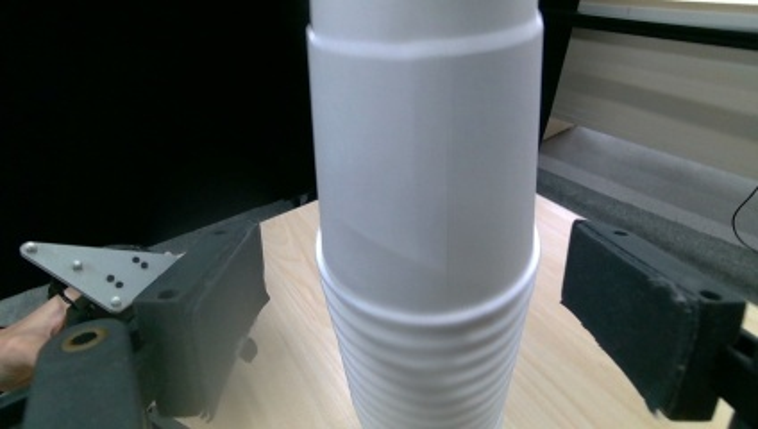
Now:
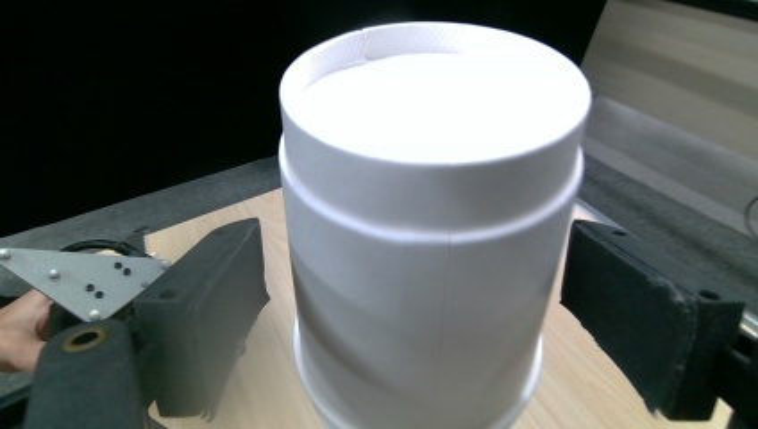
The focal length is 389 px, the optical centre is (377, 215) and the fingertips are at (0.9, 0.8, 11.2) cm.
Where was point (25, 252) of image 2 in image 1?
[50, 247]
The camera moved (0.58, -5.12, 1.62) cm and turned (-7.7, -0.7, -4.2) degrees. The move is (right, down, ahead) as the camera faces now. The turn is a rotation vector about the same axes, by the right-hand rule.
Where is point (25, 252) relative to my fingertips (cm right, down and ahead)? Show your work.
Match in image 1: (50, 247)
Lens distortion: small
Corrected for the turn = (50, 247) rotated by (7.7, 0.7, 4.2) degrees = (58, 171)
Parallax in y = 171 − 252 = -81 px
Pixels from centre = 171 − 215 = -44 px
Depth = (focal length × move down − pixels from centre × move ahead) / parallax = (389 × (-5.12) − (-44) × 1.62) / (-81) = (-1991.68 − (-71.28)) / (-81) = -1920.4 / (-81) = 23.7 cm
Right of the camera ≈ -21.6 cm
Down from the camera ≈ 2.3 cm
Offset = (right, down, depth) − fingertips = (-21.6, 2.3, 23.7) − (0.9, 0.8, 11.2) = (-22.5, 1.5, 12.5) cm
Between the fingers? no
